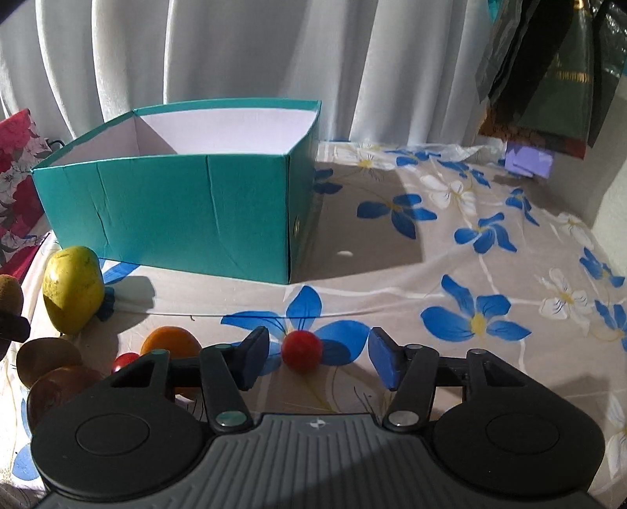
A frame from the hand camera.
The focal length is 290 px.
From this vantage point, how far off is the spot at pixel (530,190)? About 44.3 centimetres.
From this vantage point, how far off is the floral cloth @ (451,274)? About 26.2 centimetres.
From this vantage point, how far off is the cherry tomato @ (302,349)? About 17.5 centimetres.
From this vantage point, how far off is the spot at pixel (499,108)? About 32.0 centimetres.
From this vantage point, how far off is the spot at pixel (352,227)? About 30.8 centimetres.
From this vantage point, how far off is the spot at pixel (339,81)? About 44.1 centimetres.
